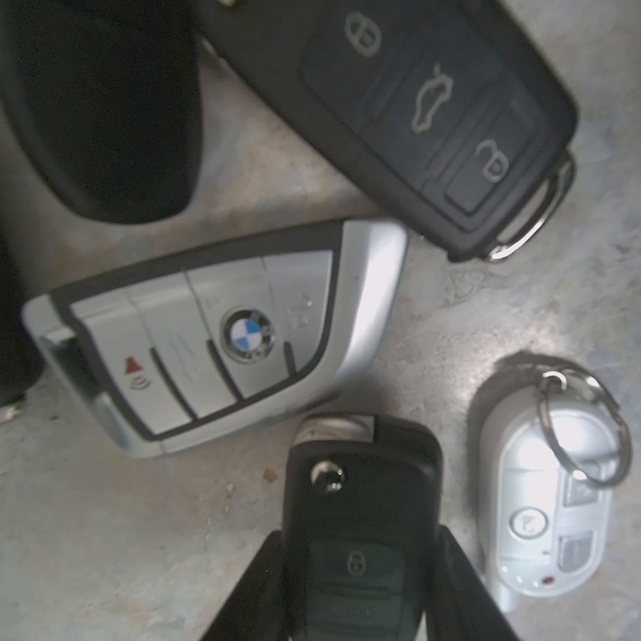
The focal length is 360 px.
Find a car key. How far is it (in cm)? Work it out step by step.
Pixel: (200, 343)
Opposite edges: (68, 383), (396, 287)
Size in pixels = √((396 − 68)² + (383 − 287)²) = 342 px
Real size ≈ 6.9 cm
Distance = focal length × real size ÷ size in pixels = 360 × 6.9 ÷ 342 = 7.3 cm
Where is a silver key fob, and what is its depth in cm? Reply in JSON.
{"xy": [545, 510], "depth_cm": 8.2}
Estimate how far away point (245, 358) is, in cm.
7.1
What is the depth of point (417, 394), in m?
0.09
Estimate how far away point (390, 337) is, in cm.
8.2
